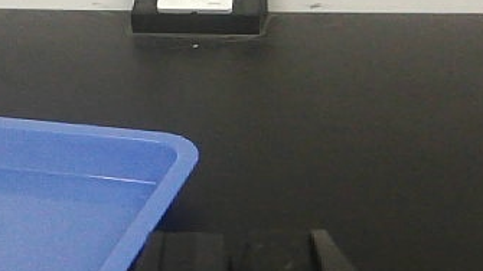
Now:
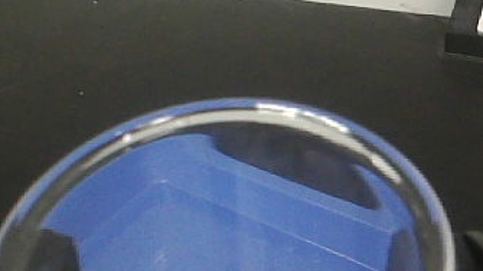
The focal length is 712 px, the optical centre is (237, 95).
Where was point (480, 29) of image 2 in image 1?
[160, 6]
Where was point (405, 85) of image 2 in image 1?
[96, 57]
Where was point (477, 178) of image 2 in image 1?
[159, 107]
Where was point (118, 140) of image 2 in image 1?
out of view
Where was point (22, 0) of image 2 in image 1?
out of view
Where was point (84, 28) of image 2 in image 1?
out of view
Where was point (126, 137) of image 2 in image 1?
out of view
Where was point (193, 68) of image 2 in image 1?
out of view
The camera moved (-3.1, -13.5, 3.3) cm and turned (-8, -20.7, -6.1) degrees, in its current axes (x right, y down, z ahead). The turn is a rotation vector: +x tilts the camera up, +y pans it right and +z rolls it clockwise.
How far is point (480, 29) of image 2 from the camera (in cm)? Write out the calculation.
Match in image 1: (160, 6)
Lens distortion: small
Corrected for the turn = (160, 6) rotated by (8, 20.7, 6.1) degrees = (439, -97)
Shift in y = -97 - 29 = -126 px
Pixels from centre = -97 - 95 = -192 px
Depth = (focal length × move down - pixels from centre × move ahead) / shift = (712 × (-13.5) - (-192) × 3.3) / (-126) = (-9612 - (-633.6)) / (-126) = -8978.4 / (-126) = 71.3 cm
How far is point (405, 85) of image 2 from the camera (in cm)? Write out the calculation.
Match in image 1: (96, 57)
Lens distortion: small
Corrected for the turn = (96, 57) rotated by (8, 20.7, 6.1) degrees = (366, -46)
Shift in y = -46 - 85 = -131 px
Pixels from centre = -46 - 95 = -141 px
Depth = (focal length × move down - pixels from centre × move ahead) / shift = (712 × (-13.5) - (-141) × 3.3) / (-131) = (-9612 - (-465.3)) / (-131) = -9146.7 / (-131) = 69.8 cm
